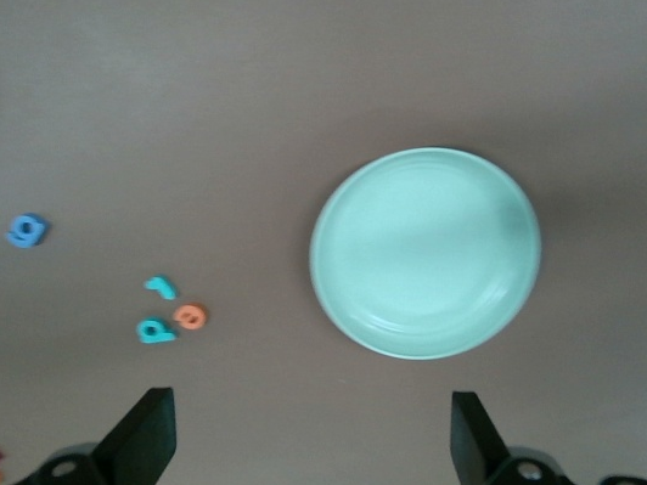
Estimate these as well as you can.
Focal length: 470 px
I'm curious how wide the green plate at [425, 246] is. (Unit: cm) approx. 20 cm
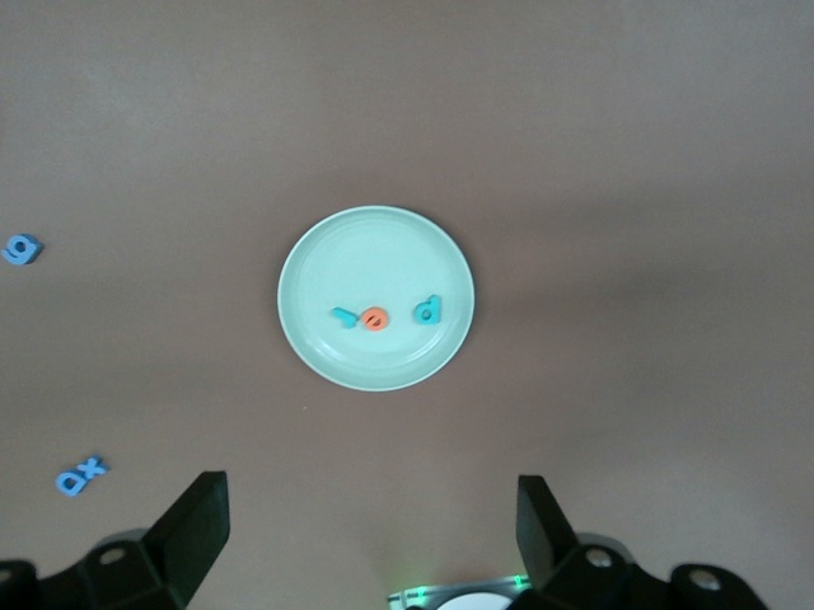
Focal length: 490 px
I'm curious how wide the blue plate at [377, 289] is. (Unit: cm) approx. 20 cm
